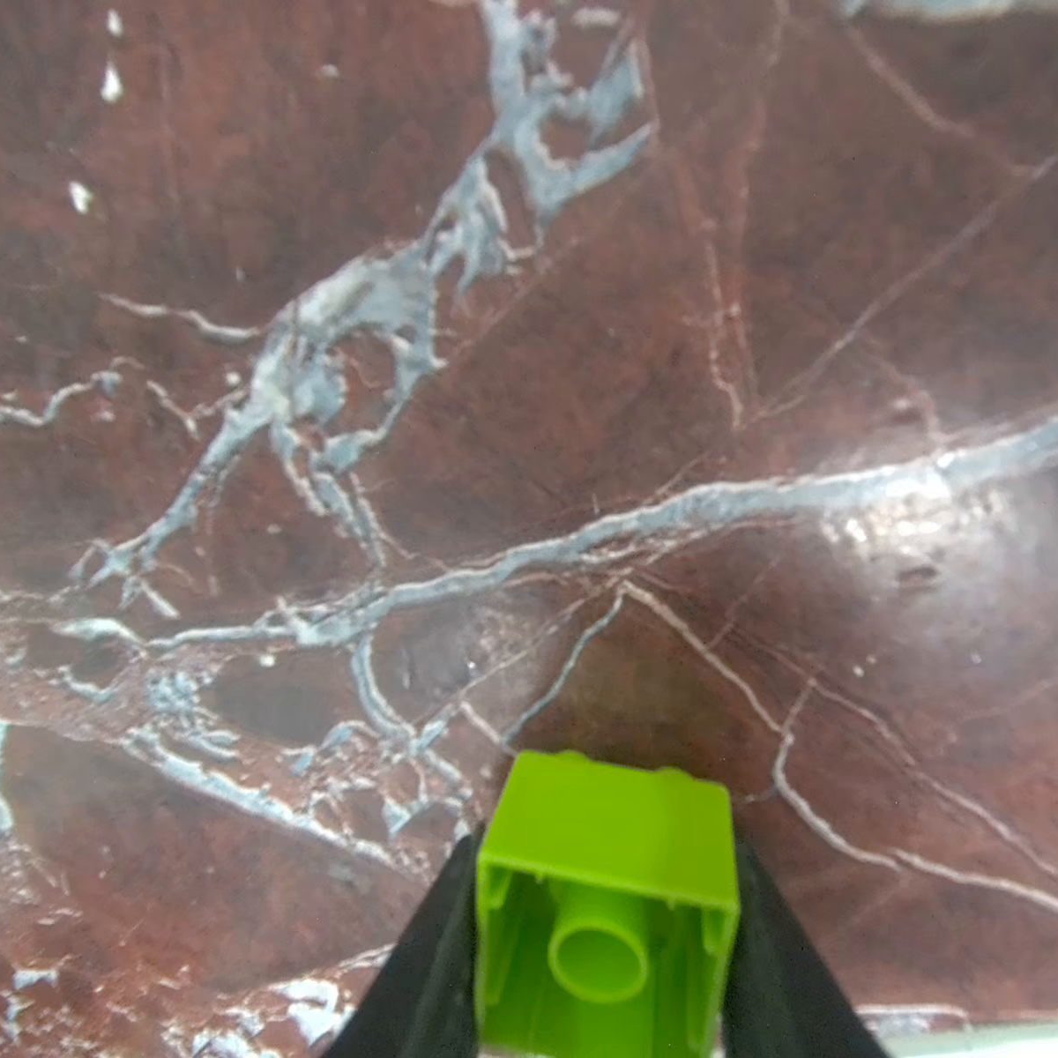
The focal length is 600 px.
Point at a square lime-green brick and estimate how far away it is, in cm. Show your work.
Pixel: (608, 846)
Edge pixels: (476, 904), (739, 906)
Apparent size = sqrt((739 - 476)^2 + (906 - 904)^2) = 263 px
True size ≈ 3.3 cm
Distance = focal length * true size / apparent size = 600 * 3.3 / 263 = 7.5 cm
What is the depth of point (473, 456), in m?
0.085
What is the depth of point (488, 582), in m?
0.090
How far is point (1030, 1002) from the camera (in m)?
0.095
